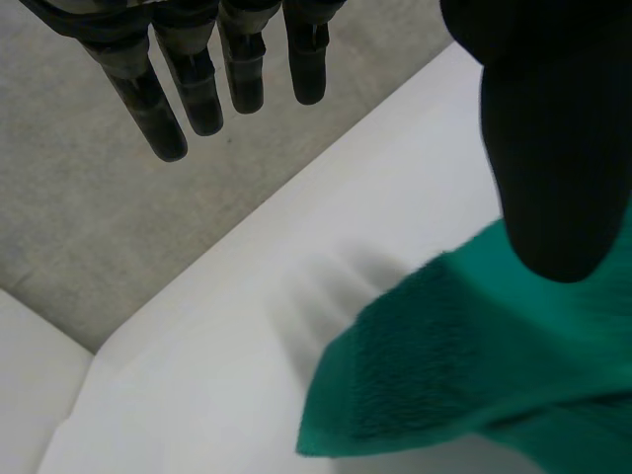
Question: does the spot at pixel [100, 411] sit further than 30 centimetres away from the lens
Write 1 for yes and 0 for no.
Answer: 1

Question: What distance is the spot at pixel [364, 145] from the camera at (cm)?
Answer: 49.4

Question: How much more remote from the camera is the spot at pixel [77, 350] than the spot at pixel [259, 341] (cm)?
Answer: 24.7

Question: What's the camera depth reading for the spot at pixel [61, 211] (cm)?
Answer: 51.3

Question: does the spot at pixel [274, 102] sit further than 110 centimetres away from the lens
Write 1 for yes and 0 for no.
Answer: 0

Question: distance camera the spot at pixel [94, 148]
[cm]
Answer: 50.5

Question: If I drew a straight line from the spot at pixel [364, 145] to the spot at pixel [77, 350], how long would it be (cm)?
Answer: 48.3

